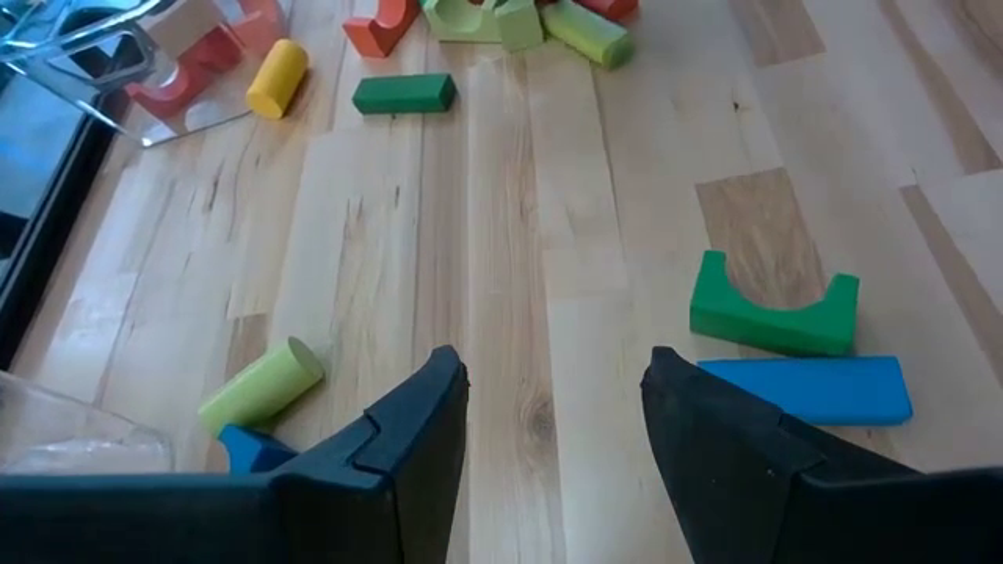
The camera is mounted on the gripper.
If this shot were displayed unmirrored, unlike a selfie preview, is the light green cylinder located at (262,384) on the left or right of the blue bar?
Left
Loading items starting from the right side of the image, is the blue bar loaded before or after the yellow cylinder located at (278,75)?
Before
Tap the light green cylinder located at (262,384) on its left side, camera view. Does the light green cylinder located at (262,384) end up farther or closer, relative to the green arch block located at (768,326)?
Closer
Cutting a taut straight cable from the camera to each object, which object, the yellow cylinder located at (278,75) or the blue bar, gets the shorter cable?
The blue bar
Approaching the green arch block located at (768,326) to sweep it apart from the yellow cylinder located at (278,75): come at it from the right or left, in camera terms?
Left
